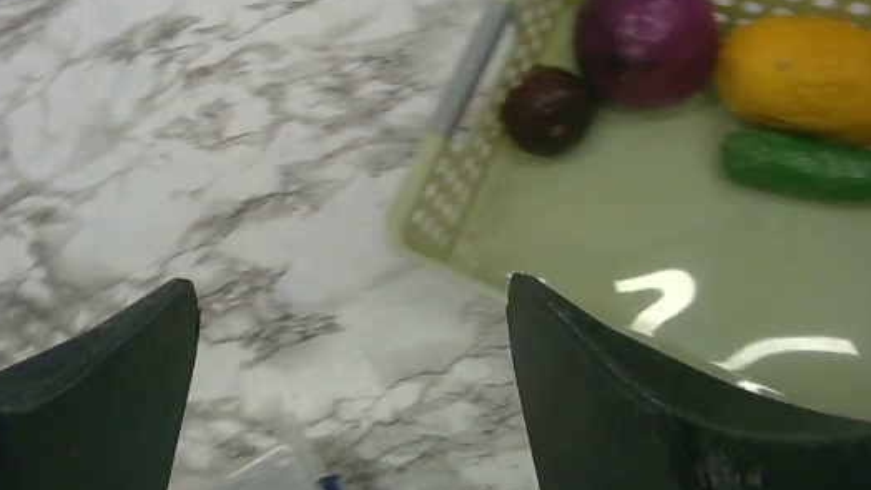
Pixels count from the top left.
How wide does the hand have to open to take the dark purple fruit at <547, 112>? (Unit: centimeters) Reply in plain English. From the image, the width of the dark purple fruit at <547, 112> is estimated at 5.1 cm.
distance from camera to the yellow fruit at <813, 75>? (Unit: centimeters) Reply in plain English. The camera sees the yellow fruit at <813, 75> at a depth of 30.3 cm.
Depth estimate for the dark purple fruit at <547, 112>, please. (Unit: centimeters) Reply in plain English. The distance between the lens and the dark purple fruit at <547, 112> is 35.7 cm.
